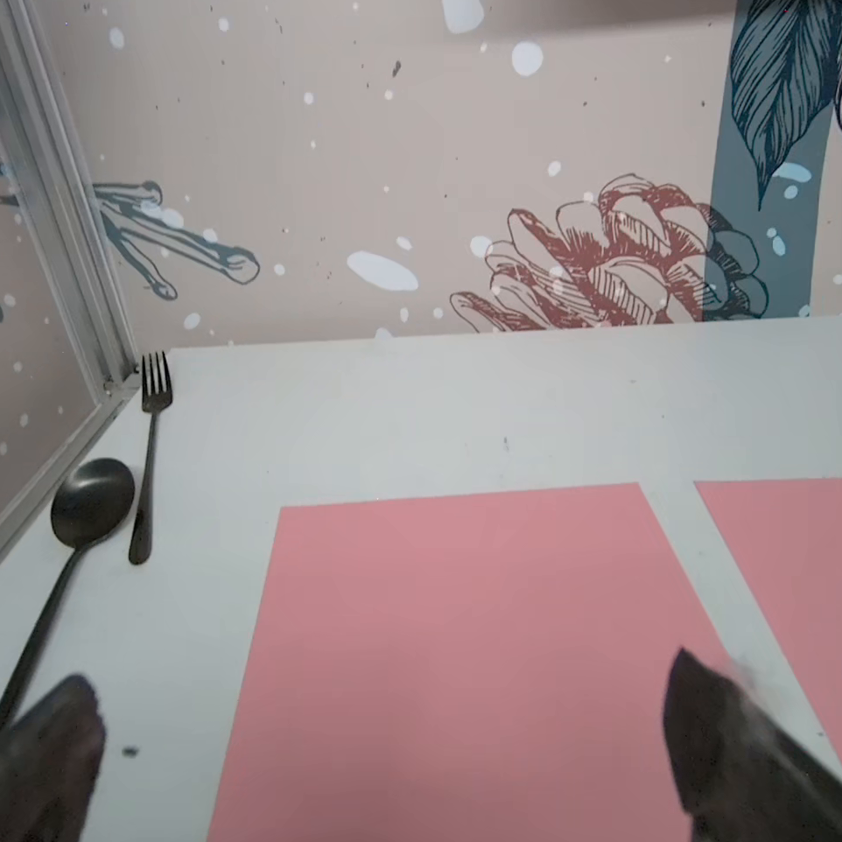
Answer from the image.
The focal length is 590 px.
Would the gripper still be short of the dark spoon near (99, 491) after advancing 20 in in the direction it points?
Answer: No.
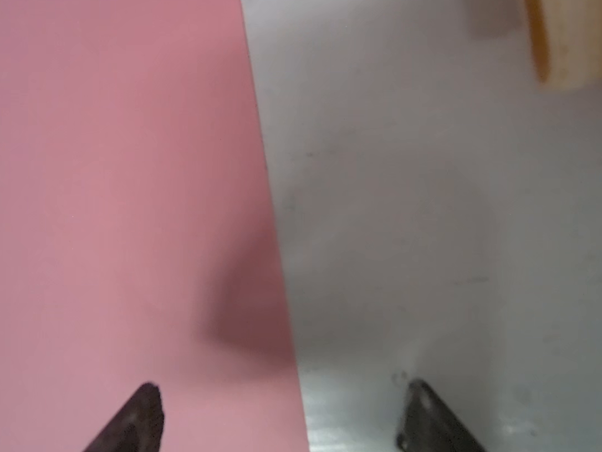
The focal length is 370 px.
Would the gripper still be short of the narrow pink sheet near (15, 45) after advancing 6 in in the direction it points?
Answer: No.
